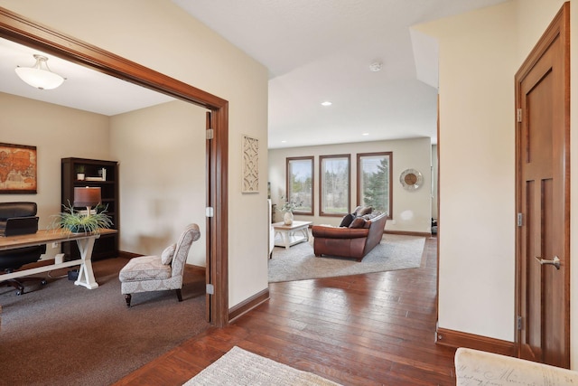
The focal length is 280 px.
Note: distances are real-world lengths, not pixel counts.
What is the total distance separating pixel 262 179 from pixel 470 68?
216cm

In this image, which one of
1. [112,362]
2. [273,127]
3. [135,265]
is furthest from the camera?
[273,127]

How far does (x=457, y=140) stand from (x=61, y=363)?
3475 mm

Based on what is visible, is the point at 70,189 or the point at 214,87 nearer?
the point at 214,87

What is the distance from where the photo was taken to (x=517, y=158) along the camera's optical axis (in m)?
2.04

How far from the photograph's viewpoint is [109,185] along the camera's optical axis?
5.34m

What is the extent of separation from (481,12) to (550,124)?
4.01ft

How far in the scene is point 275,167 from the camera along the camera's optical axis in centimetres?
1006

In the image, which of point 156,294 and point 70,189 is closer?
point 156,294

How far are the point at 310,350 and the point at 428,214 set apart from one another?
6.76m

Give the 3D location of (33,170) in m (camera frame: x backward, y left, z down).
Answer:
(-4.48, 4.06, -0.36)

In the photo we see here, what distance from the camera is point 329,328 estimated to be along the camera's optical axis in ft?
8.57

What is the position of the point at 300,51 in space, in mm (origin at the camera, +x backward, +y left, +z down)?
(-2857, -114, -1438)

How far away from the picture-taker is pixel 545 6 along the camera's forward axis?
62.1 inches

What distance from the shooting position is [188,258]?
4.51 meters

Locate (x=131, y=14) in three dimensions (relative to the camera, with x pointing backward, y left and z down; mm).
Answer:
(-1867, 1044, -1179)

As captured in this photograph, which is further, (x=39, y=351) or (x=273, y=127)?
(x=273, y=127)

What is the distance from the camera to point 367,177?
8672 mm

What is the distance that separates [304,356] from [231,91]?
7.93 ft

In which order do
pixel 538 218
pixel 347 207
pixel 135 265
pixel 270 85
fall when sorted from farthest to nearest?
pixel 347 207 → pixel 270 85 → pixel 135 265 → pixel 538 218

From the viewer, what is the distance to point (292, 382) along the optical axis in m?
1.86

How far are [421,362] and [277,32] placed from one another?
2937 millimetres

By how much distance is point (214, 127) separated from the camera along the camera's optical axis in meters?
2.62
